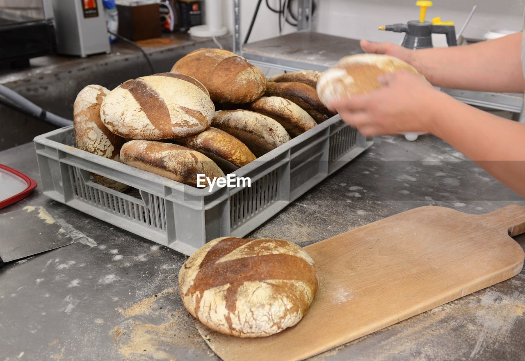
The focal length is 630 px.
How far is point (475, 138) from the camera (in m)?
0.918
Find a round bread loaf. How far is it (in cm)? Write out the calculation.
Location: (247, 285)
Endpoints: (179, 286), (317, 284)
Size in the image = √((317 − 179)² + (286 − 284)²) = 138 px
Real size ≈ 20.4 cm
Depth = focal length × real size ÷ size in the image = 630 × 20.4 ÷ 138 = 93.1 cm
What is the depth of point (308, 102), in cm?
137.2
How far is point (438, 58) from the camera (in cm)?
123.9
